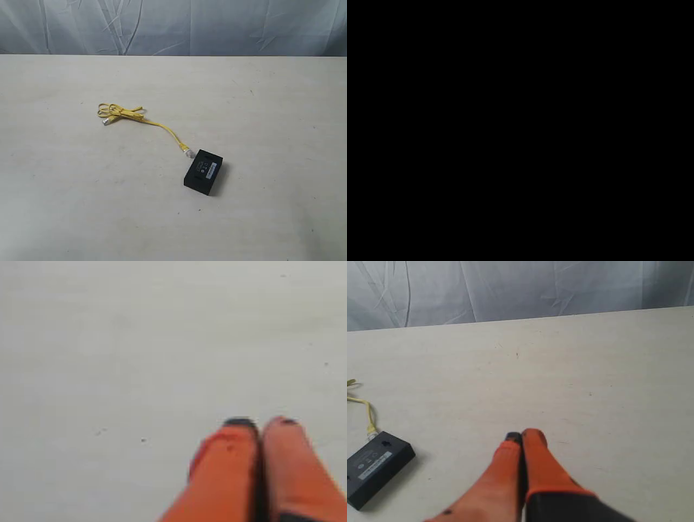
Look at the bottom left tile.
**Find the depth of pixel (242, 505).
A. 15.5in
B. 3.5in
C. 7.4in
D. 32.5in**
B

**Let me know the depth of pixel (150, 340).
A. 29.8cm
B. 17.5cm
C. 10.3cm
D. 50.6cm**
D

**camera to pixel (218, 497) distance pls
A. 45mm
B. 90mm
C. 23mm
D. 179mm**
B

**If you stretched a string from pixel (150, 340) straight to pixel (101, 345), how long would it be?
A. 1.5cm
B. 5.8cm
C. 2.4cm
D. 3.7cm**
D

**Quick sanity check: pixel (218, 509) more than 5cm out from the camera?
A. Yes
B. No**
A

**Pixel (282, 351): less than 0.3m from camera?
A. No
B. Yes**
A

